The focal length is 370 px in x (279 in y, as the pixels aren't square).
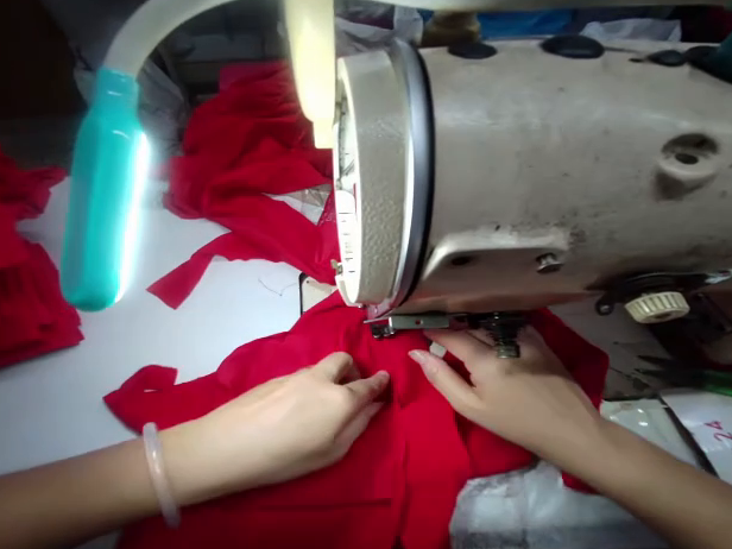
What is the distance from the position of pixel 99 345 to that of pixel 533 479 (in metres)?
0.369

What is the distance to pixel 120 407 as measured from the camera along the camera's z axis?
0.240 m

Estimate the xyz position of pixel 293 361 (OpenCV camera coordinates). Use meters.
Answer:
(-0.058, 0.092, 0.284)

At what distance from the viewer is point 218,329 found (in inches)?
12.24

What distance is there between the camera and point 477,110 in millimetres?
108

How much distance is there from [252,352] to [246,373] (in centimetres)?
2.6

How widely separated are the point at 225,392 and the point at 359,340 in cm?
12.1

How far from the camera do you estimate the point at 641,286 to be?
5.30 inches

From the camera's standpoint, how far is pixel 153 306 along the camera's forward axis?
325 millimetres

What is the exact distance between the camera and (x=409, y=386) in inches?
10.76

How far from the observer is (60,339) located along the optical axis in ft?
0.904

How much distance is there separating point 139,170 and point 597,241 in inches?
19.61

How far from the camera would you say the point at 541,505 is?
0.758 feet

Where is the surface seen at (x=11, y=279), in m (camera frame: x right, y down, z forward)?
(-0.268, 0.004, 0.258)

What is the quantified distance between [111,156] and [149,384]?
236mm

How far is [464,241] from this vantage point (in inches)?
4.41

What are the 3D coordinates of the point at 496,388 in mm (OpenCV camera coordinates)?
(80, 93, 223)
